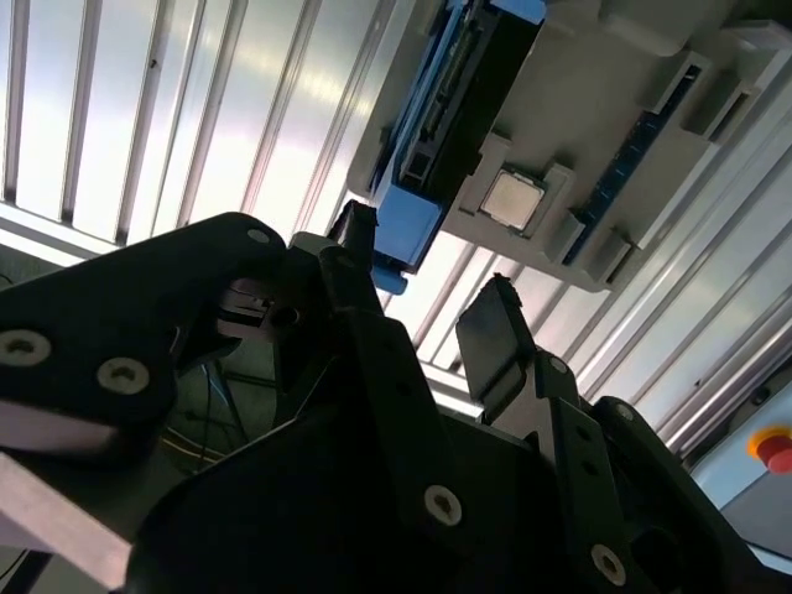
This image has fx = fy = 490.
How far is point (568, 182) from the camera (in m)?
0.317
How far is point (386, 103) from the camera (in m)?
0.311
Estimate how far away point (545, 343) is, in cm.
40.1
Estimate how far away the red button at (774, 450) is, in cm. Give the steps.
True span ≈ 2.8 cm
Opposite edges: (774, 437), (774, 473)
Span in the image = 473 - 437 = 36 px
Distance = focal length × true span / span in the image = 490 × 2.8 / 36 = 38.1 cm
